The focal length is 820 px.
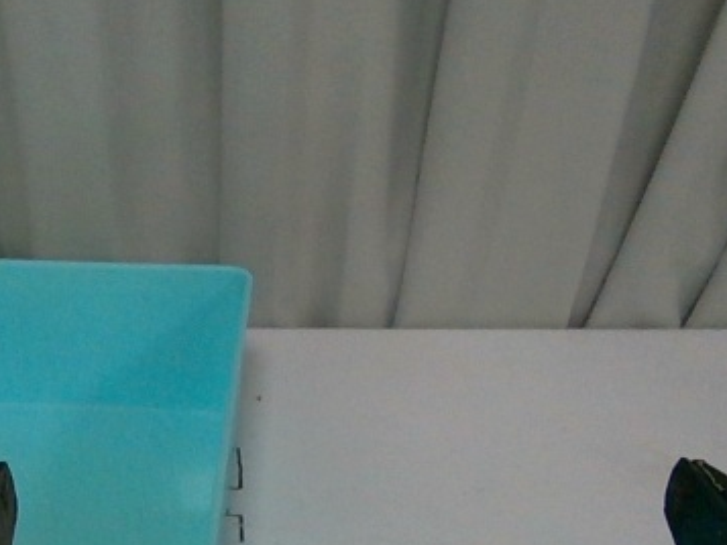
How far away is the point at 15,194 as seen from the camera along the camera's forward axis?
0.52 metres

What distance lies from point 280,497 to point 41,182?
0.25 metres

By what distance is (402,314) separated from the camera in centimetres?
60.8

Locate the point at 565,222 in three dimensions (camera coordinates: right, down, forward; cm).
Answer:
(13.2, -3.3, 56.2)

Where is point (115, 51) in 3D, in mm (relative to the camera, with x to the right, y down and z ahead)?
(-145, -130, 466)

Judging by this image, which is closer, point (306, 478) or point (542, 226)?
point (306, 478)

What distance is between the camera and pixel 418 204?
548 millimetres

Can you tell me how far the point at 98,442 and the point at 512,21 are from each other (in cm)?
34.1

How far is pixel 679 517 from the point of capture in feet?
0.34

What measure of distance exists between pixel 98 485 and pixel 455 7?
33.6 centimetres

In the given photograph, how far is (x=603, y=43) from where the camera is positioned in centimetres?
48.7

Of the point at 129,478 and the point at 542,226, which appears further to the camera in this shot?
the point at 542,226

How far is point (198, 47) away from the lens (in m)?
0.48

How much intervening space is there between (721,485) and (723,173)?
0.52 m

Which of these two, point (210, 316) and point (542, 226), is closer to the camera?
point (210, 316)

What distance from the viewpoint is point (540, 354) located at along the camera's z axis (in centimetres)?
60.2

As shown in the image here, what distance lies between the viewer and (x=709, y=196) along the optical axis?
0.58 m

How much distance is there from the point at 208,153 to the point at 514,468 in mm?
272

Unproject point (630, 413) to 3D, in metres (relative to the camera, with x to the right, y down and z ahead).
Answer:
(0.171, 0.092, 0.550)

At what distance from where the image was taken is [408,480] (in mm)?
474

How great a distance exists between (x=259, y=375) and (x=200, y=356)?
0.236ft
